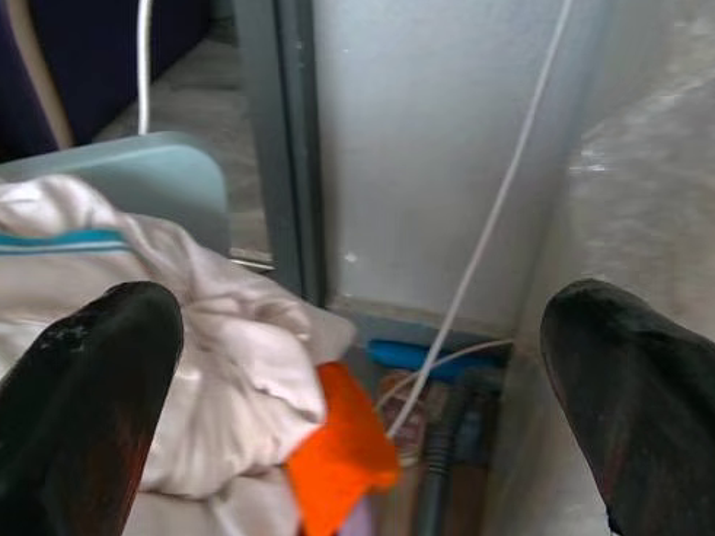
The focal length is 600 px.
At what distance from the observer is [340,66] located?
0.764 meters

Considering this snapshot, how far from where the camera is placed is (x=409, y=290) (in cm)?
96.0

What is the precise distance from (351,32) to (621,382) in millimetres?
720

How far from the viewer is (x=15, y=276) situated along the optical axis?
0.863 ft

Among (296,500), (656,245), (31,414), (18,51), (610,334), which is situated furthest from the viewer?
(18,51)

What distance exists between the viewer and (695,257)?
7.39 inches

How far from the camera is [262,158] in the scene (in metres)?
0.823

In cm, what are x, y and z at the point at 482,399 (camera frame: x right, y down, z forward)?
(19.3, 20.4, 92.3)

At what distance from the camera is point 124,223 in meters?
0.321

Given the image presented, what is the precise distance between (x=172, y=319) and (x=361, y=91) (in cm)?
71.8

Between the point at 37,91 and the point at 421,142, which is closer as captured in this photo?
the point at 421,142

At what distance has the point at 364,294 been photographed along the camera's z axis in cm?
99.3

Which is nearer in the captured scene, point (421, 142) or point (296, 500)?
point (296, 500)

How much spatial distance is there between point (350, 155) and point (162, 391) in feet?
2.511

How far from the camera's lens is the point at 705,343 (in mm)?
76

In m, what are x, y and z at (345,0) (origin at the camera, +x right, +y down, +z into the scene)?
(-0.014, -0.316, 0.707)

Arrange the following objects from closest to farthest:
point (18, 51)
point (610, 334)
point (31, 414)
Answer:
point (31, 414), point (610, 334), point (18, 51)

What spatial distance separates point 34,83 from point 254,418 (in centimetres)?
99.5

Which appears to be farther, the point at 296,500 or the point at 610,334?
the point at 296,500

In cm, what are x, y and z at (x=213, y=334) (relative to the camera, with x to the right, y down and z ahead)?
(-7.8, 3.6, 31.8)

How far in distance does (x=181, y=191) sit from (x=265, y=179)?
1.482 ft

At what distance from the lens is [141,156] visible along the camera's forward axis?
373 mm

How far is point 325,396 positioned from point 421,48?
532 mm
